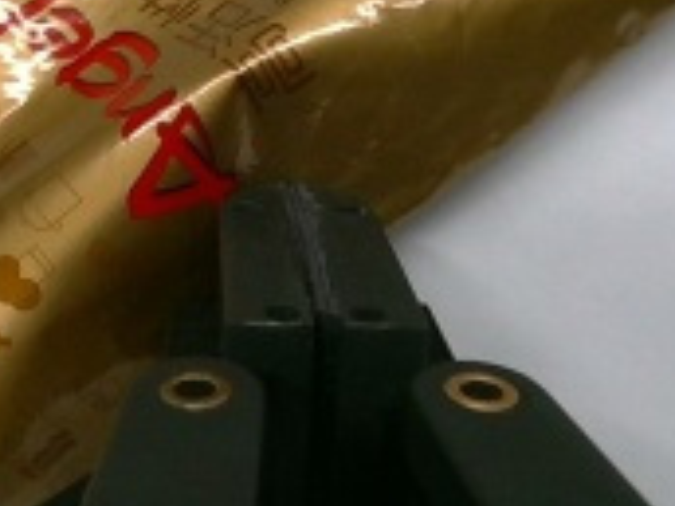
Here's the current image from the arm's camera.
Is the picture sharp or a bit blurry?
A bit blurry.

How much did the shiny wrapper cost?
I can't tell its price from the photo.

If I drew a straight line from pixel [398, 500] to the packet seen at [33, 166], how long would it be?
That's roughly 1.9 in.

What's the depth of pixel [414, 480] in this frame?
3.0 in, roughly.

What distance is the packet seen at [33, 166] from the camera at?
Close to 3.3 in.

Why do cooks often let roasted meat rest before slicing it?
Resting helps the meat hold on to its juices when it is cut.

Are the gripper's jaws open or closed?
The gripper's jaws are closed together.

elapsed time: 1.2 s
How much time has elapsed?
1.2 seconds.

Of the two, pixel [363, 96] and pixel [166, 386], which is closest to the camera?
Should be pixel [166, 386].

